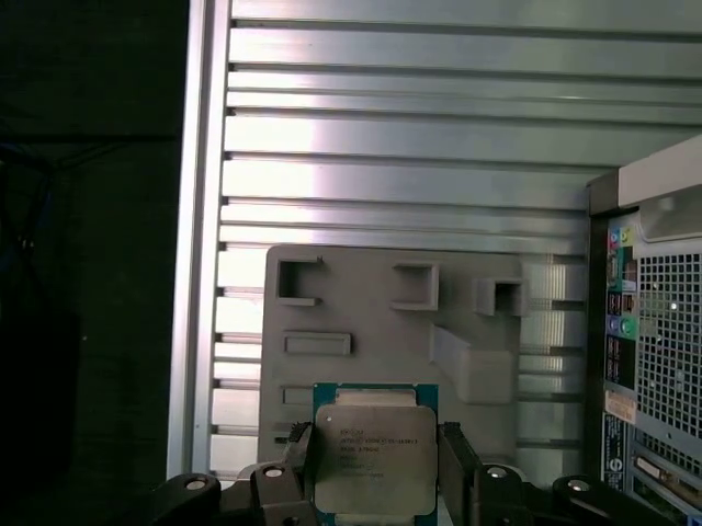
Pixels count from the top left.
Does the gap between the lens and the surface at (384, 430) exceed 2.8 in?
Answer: Yes.
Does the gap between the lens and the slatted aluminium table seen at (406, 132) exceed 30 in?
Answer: No.
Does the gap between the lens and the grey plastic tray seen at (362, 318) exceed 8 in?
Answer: Yes.
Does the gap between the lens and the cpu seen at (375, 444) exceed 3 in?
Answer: Yes.
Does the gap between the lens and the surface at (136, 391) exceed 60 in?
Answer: No.
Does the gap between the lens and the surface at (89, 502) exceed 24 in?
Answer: Yes.
